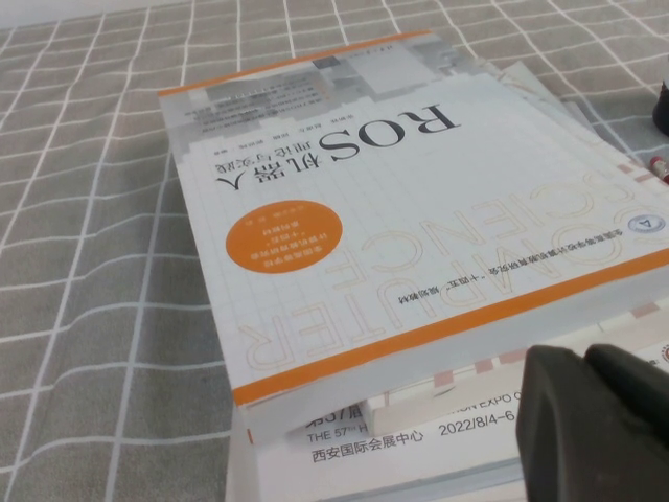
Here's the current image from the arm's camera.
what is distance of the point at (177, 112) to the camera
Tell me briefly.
About 377 millimetres from the camera.
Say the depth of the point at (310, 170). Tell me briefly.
The depth is 311 millimetres.
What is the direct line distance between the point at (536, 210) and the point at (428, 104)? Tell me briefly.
Around 109 millimetres.
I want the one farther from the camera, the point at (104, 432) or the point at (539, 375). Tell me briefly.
The point at (104, 432) is further.
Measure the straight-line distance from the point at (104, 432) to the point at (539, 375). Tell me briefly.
212 millimetres or so.
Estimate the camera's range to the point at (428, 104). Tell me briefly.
347 millimetres, roughly.
